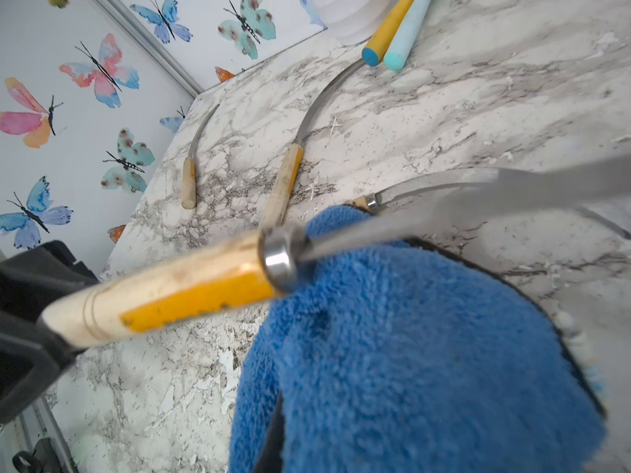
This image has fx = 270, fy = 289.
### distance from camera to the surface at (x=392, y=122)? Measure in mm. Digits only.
292

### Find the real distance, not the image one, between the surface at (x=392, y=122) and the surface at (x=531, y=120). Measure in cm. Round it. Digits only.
12

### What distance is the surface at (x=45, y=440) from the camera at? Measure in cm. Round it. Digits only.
36

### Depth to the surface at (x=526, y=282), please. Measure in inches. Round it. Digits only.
7

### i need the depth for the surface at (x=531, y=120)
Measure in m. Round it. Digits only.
0.22

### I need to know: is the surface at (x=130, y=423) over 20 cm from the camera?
yes

